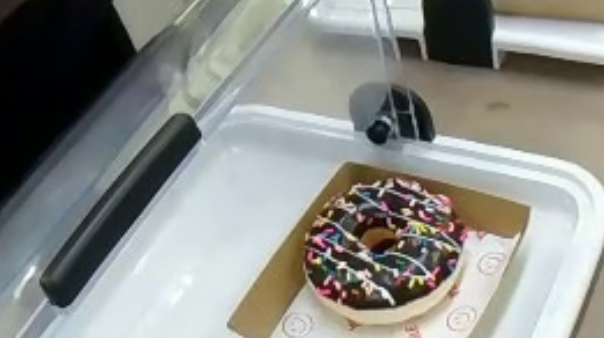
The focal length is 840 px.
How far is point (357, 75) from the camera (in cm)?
54.4
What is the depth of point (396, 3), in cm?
68.8
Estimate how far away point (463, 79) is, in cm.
61.9
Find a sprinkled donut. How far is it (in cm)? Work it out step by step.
Location: (382, 248)
Opposite edges: (306, 251), (461, 251)
Apparent span = 461 - 306 = 155 px
Actual span ~ 8.9 cm
Distance from the camera = focal length * actual span / apparent span = 840 * 8.9 / 155 = 48.2 cm
